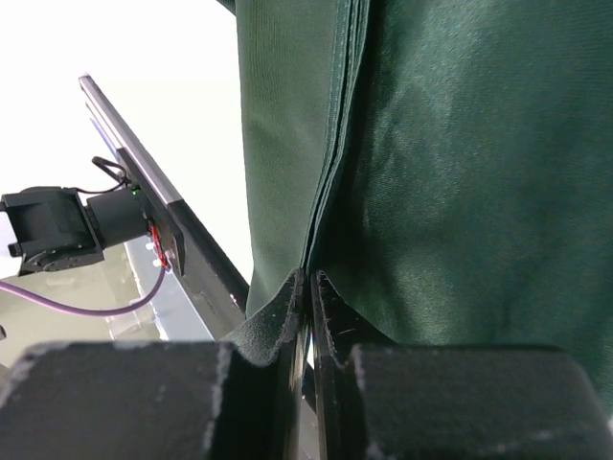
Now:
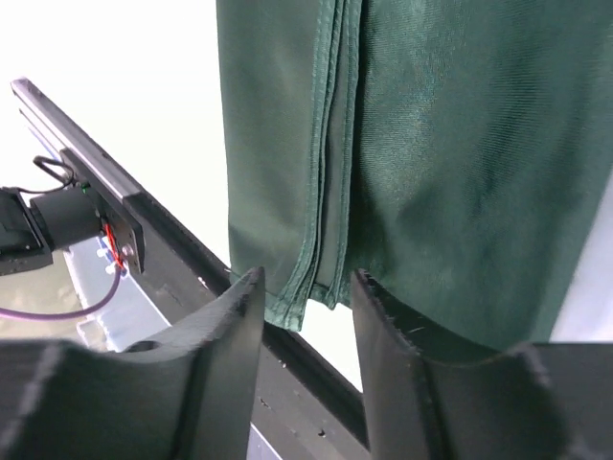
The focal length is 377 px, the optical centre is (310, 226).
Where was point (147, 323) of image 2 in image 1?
[189, 320]
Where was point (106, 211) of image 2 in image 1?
[153, 214]
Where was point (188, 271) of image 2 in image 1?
[221, 286]
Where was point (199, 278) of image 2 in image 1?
[231, 295]
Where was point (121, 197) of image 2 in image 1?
[166, 203]
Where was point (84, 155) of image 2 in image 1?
[137, 158]
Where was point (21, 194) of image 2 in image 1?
[79, 194]
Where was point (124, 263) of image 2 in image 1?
[169, 261]
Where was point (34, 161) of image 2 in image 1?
[93, 160]
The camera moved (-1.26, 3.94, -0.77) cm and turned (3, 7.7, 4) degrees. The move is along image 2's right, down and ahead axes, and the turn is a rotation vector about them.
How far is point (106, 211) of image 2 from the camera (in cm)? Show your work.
Same point in image 1: (153, 214)
Lens distortion: small
Without the rotation = (153, 214) rotated by (-3, -7.7, -4) degrees = (90, 247)
Shift in y = 247 - 211 = 36 px
Pixels from centre = 247 - 226 = 21 px
Depth = (focal length * move down - pixels from centre * move ahead) / shift = (377 * 3.94 - 21 * (-0.77)) / 36 = (1485.38 - (-16.17)) / 36 = 1501.55 / 36 = 41.7 cm
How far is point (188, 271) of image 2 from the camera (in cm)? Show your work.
Same point in image 1: (221, 286)
Lens distortion: small
Without the rotation = (221, 286) rotated by (-3, -7.7, -4) degrees = (170, 318)
Shift in y = 318 - 271 = 47 px
Pixels from centre = 318 - 226 = 92 px
Depth = (focal length * move down - pixels from centre * move ahead) / shift = (377 * 3.94 - 92 * (-0.77)) / 47 = (1485.38 - (-70.84)) / 47 = 1556.22 / 47 = 33.1 cm
